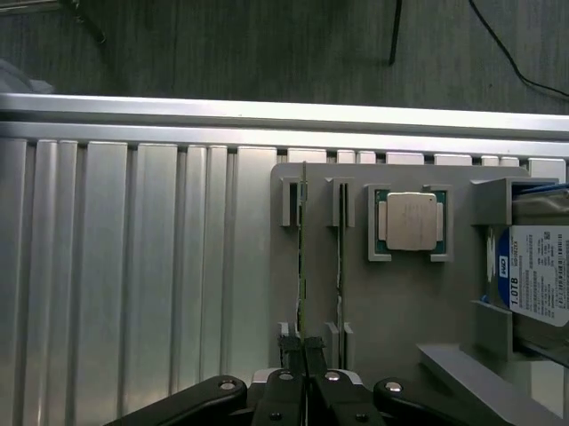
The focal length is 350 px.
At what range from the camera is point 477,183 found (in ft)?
0.91

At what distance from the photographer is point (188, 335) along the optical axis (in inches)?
10.75

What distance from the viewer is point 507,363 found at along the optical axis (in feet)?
0.90

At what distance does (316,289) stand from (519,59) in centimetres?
135.0

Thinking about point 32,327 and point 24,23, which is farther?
point 24,23

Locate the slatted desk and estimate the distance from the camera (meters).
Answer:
(116, 266), 0.273 meters

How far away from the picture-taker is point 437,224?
0.26 m

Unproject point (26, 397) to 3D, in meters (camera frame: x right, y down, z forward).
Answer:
(-0.200, 0.140, 0.269)

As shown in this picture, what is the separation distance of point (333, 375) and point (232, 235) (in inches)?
7.10

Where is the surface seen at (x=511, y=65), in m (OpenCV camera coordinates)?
(0.782, -0.522, 1.187)

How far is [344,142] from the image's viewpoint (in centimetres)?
28.3

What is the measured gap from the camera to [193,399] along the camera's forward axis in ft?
0.30

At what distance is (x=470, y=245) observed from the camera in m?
0.28

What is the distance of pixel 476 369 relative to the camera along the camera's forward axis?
0.758 feet

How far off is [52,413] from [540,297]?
359mm

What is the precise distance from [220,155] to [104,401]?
0.21 meters

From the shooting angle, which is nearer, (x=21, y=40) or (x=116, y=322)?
(x=116, y=322)

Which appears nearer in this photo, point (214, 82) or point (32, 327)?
point (32, 327)

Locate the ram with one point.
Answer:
(301, 256)

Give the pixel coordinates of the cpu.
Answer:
[409, 221]
